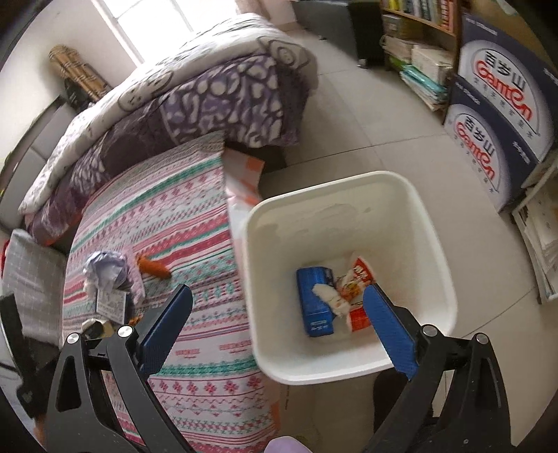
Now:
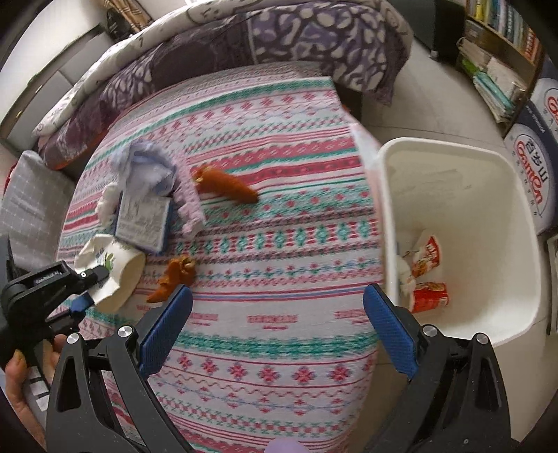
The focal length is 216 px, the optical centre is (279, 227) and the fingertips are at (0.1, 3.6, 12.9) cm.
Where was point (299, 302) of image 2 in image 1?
[199, 340]
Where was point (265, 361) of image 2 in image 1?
[189, 379]
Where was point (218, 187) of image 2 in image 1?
[148, 270]
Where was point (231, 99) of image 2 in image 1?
[153, 192]
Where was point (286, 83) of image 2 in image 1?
[187, 170]
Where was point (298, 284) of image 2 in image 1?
[196, 329]
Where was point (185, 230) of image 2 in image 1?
[134, 302]
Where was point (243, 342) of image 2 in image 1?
[176, 367]
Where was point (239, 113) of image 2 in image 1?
[159, 205]
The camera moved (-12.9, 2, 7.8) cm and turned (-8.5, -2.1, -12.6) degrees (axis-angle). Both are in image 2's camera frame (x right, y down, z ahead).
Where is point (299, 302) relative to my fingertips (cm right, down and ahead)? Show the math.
In image 1: (199, 340)
Lens distortion: too large to triangulate
Depth ≈ 16.4 cm
Right of the camera ≈ 1.6 cm
Down from the camera ≈ 5.9 cm
From the fingertips = (right, down, depth) − fingertips = (1.6, 5.9, 16.4) − (0.1, 3.6, 12.9) = (1.5, 2.3, 3.5) cm
Between the fingers? no
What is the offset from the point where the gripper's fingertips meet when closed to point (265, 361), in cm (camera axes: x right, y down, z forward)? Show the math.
In image 1: (189, 379)
Lens distortion: too large to triangulate
Depth ≈ 15.1 cm
Right of the camera ≈ -1.1 cm
Down from the camera ≈ 10.9 cm
From the fingertips = (right, down, depth) − fingertips = (-1.1, 10.9, 15.1) − (0.1, 3.6, 12.9) = (-1.2, 7.3, 2.2) cm
Between the fingers? no
